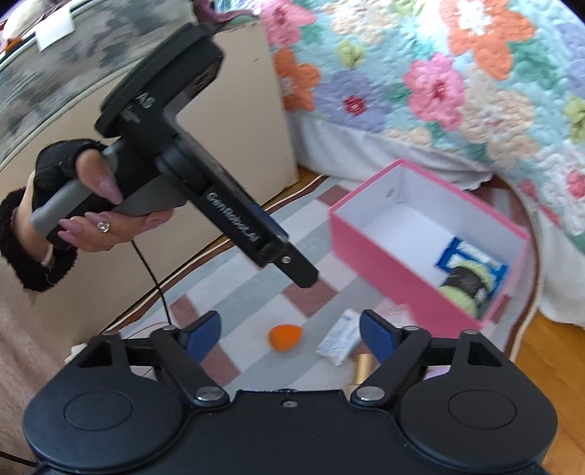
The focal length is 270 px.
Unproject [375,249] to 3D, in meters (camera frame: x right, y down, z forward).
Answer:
(0.122, -0.005, 0.369)

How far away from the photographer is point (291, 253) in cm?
18.0

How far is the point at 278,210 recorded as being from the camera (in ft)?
1.975

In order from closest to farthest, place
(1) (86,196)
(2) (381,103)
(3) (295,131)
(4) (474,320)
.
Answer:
(1) (86,196), (4) (474,320), (2) (381,103), (3) (295,131)

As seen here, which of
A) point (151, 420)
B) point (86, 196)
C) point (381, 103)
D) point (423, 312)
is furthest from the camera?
point (381, 103)

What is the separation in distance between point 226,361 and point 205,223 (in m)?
0.281

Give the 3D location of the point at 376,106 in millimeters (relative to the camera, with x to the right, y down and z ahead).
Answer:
(185, -307, 491)

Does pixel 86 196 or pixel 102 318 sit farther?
pixel 102 318

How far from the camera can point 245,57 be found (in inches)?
15.39

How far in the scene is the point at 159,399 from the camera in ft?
0.169

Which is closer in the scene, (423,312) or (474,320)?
(474,320)

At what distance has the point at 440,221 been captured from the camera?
0.485m

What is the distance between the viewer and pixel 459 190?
399 mm

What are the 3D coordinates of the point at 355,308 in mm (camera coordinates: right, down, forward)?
(108, 91, 427)

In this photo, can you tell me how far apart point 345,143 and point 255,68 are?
0.858ft

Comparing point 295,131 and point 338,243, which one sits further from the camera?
point 295,131

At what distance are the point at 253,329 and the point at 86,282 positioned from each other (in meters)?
0.326

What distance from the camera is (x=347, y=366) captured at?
37.2 cm

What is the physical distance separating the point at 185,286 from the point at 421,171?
0.510 m

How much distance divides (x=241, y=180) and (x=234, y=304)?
25.1 cm

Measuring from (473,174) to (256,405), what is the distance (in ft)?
1.899

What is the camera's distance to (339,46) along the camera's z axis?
416 mm

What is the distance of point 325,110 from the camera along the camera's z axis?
1.768 feet
